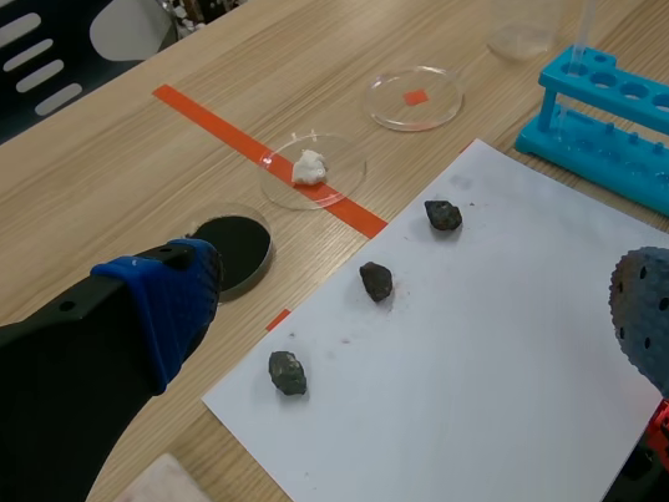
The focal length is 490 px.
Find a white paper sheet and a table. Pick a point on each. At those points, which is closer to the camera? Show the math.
White paper sheet: pixel (493, 414), depth ≈ 28.5 cm
Table: pixel (106, 189), depth ≈ 44.0 cm
Compare the depths: 28.5 < 44.0
Answer: white paper sheet
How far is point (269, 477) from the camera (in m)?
0.278
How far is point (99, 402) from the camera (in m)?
0.079
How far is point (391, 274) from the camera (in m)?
0.350
